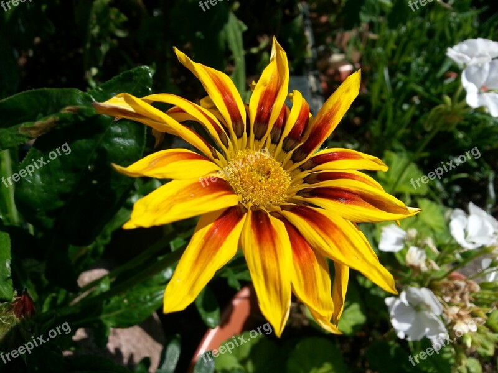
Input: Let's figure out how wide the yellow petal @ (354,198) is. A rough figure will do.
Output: 13 mm
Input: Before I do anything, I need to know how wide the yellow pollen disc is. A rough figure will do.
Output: 20 mm
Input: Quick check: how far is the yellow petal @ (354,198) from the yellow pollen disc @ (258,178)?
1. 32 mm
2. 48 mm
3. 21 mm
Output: 1.
